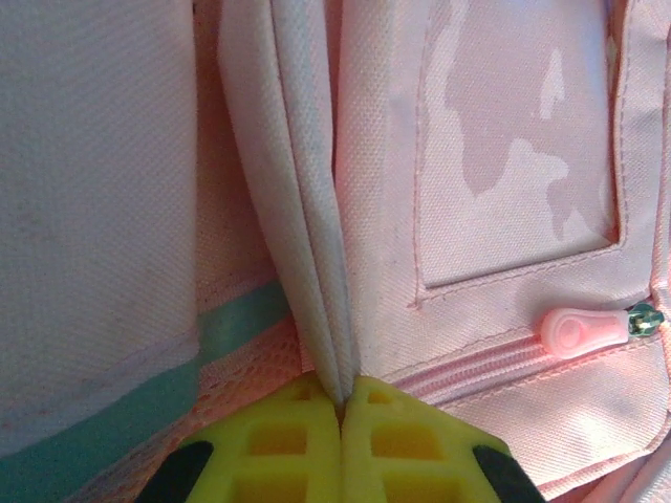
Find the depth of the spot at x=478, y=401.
The depth is 11.5 cm.
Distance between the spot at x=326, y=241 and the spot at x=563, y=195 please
Close to 8.6 cm.
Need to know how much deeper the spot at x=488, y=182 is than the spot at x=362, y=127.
I'd say 2.5 cm.
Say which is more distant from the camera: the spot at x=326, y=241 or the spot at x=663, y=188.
The more distant is the spot at x=663, y=188.
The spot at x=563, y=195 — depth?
Maybe 12.1 cm.
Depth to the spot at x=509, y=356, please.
11.8 cm, roughly.
